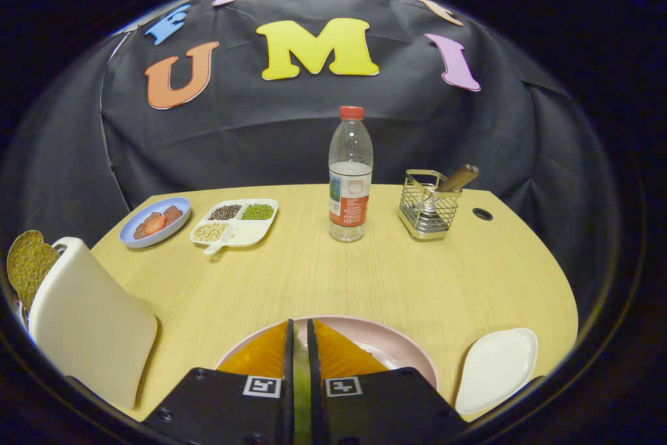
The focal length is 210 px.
[request] Suppose a toy car drives from the blue plate at (176, 201) straight to the photo's right side. Does it have to cross the middle of the photo?
[reply] Yes
[request] If the photo were flipped horizontally, which side would the blue plate at (176, 201) be on, right or left?
[reply] Right
